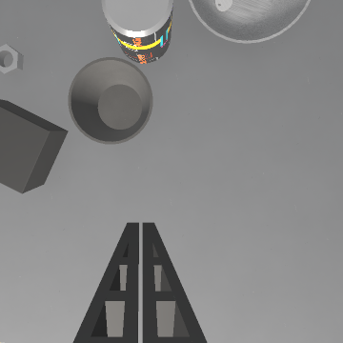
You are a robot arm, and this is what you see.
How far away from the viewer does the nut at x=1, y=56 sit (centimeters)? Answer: 40.0
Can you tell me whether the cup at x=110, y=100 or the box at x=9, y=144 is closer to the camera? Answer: box
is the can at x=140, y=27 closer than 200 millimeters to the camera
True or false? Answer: False
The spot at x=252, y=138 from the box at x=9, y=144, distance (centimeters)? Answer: 30.0
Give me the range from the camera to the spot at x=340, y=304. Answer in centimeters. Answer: 45.9
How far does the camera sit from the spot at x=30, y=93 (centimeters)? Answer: 41.4
